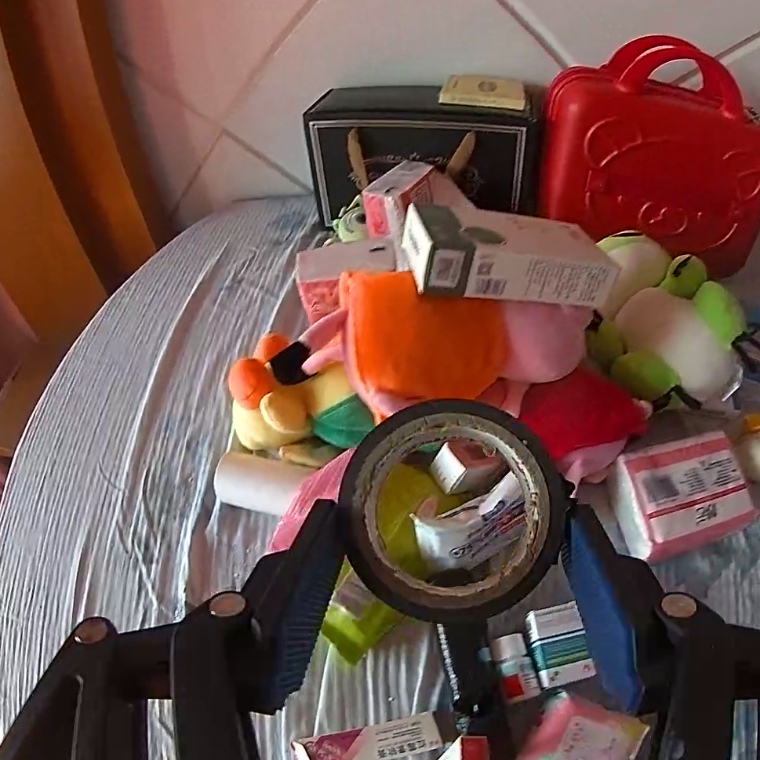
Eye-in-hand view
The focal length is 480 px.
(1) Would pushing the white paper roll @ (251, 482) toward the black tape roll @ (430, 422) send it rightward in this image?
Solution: Yes.
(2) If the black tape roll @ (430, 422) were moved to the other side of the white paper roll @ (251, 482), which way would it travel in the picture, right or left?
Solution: Left.
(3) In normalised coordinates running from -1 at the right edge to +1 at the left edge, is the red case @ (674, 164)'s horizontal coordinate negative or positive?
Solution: Negative.
